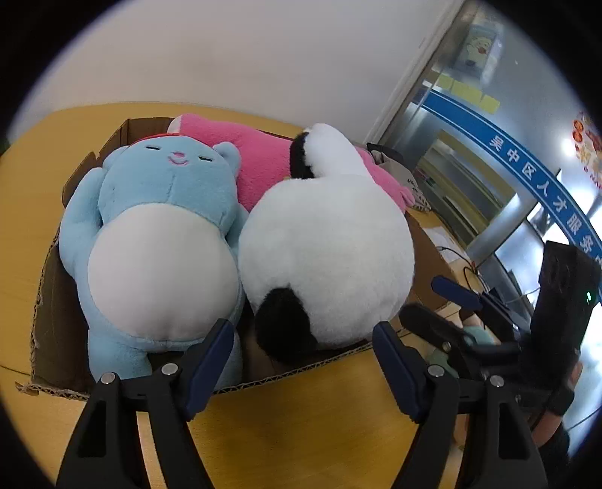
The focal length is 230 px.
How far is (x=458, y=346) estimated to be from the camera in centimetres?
10.8

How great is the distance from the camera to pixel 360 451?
164mm

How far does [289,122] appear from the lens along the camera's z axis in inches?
30.07

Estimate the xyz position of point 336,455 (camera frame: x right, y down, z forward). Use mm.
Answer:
(32, 181, 156)

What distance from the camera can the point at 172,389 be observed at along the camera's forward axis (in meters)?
0.061

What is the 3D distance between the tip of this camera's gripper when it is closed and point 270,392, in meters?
0.100

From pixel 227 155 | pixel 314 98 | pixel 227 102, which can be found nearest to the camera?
pixel 227 155

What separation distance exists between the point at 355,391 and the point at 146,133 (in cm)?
43.1

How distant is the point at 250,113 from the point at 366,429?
893 mm

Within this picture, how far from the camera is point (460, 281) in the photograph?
492 millimetres

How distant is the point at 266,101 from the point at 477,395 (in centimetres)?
88.4

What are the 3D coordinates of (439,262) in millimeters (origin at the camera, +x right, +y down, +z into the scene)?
(206, 4, 303)

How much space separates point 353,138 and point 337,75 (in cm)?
31.0

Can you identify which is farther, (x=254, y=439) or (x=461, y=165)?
(x=461, y=165)

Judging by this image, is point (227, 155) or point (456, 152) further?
point (456, 152)

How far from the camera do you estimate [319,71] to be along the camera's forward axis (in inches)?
24.24

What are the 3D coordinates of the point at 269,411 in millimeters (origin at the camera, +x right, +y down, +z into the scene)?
(-28, 131, 168)

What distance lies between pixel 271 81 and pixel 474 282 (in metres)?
0.911

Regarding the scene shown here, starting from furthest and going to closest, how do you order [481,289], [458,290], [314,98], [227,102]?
[314,98] > [227,102] > [481,289] > [458,290]

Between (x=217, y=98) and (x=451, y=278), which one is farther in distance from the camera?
(x=217, y=98)

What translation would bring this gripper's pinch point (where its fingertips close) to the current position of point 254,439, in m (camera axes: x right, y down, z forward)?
(-0.039, 0.113, 0.015)

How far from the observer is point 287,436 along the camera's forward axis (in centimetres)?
15.7

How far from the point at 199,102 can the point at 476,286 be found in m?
1.049

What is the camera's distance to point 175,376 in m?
0.066

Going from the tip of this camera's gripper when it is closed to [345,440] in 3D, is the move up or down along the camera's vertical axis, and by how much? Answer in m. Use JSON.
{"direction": "down", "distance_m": 0.138}

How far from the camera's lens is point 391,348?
0.090 metres

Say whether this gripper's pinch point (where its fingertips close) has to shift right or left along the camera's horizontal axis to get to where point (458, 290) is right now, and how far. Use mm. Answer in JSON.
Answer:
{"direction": "right", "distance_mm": 146}
